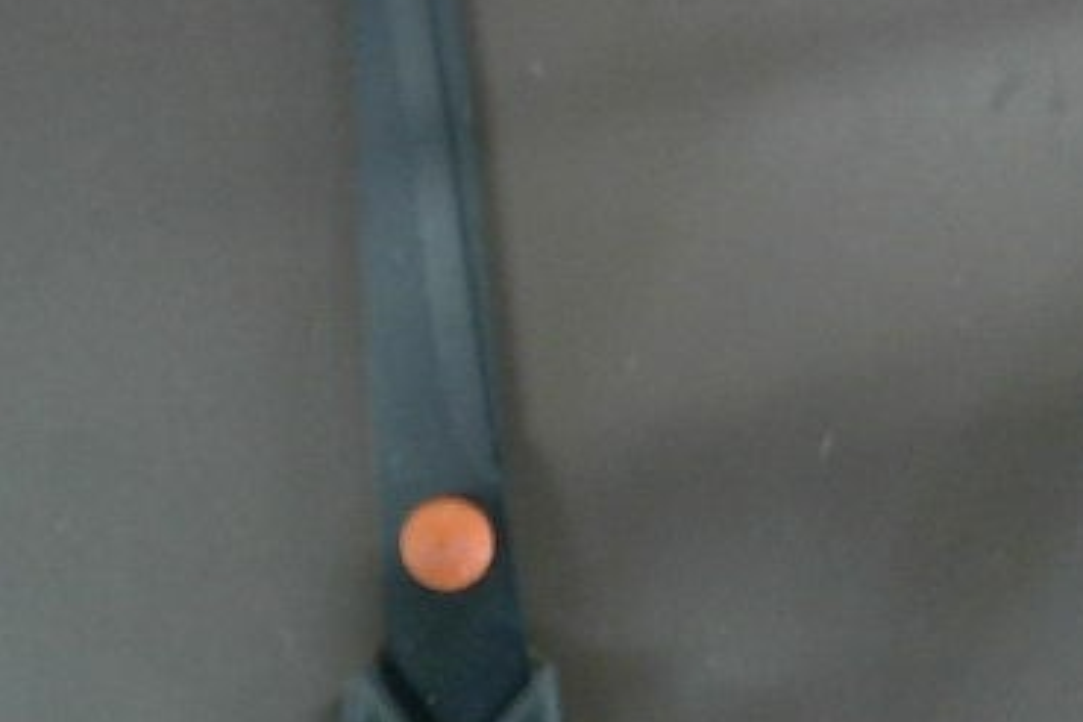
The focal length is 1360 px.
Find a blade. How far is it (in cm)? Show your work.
Location: (456, 644)
Endpoints: (361, 260), (481, 248)
Span in the image = √((481 − 361)² + (260 − 248)²) = 121 px
True span ≈ 1.3 cm
Distance from the camera = focal length × true span ÷ span in the image = 1360 × 1.3 ÷ 121 = 14.6 cm
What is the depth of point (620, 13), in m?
0.146
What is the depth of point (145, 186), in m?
0.151
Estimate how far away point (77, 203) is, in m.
0.151
